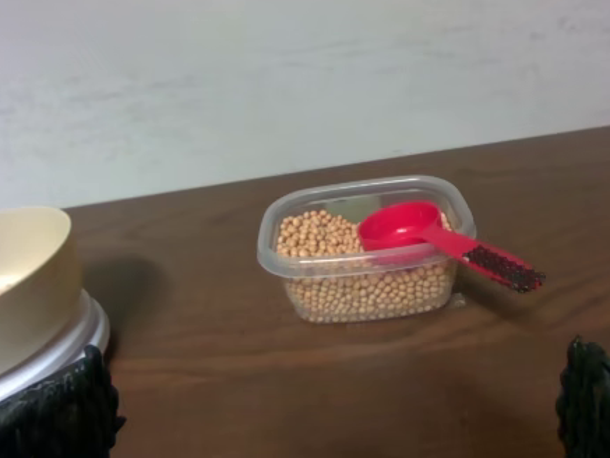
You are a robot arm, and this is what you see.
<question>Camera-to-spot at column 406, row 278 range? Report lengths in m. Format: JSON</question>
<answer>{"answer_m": 0.314}</answer>
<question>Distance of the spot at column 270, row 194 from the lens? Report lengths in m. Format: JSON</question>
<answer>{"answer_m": 0.579}</answer>
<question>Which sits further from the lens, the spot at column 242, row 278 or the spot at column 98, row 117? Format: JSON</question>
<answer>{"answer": "spot at column 98, row 117"}</answer>
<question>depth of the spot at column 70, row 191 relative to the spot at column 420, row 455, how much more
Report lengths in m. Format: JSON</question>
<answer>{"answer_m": 0.381}</answer>
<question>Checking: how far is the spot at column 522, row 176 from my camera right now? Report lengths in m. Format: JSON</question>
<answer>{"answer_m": 0.507}</answer>
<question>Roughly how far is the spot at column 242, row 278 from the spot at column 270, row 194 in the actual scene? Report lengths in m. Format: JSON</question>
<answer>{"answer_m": 0.173}</answer>
